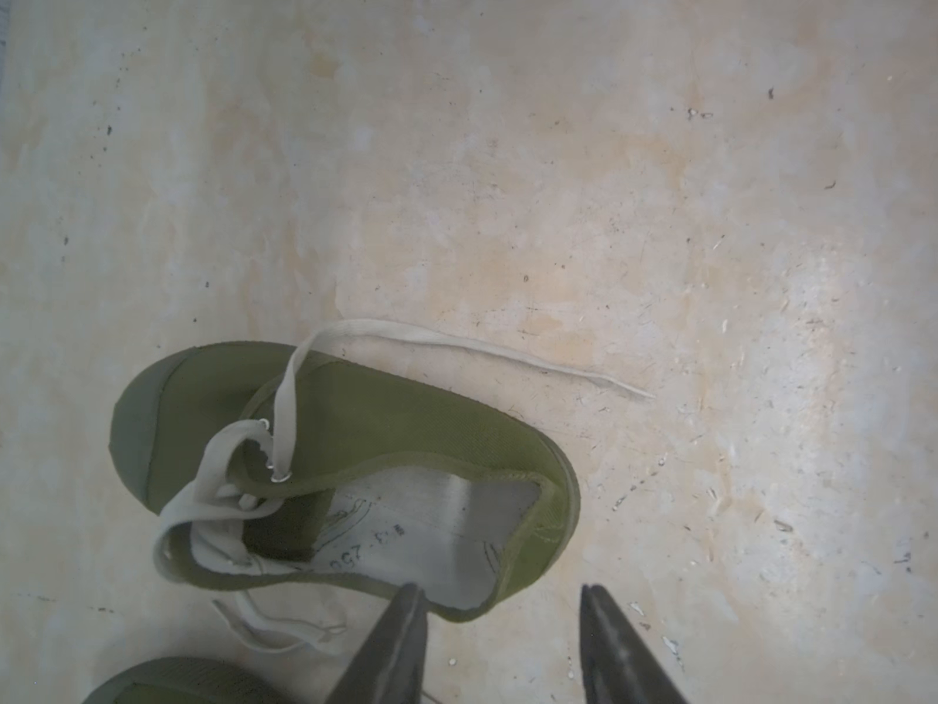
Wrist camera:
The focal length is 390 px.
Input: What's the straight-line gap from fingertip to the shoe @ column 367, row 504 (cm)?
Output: 13.8 cm
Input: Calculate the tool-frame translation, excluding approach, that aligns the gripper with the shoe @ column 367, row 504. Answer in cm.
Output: left by 6.7 cm; down by 6.9 cm
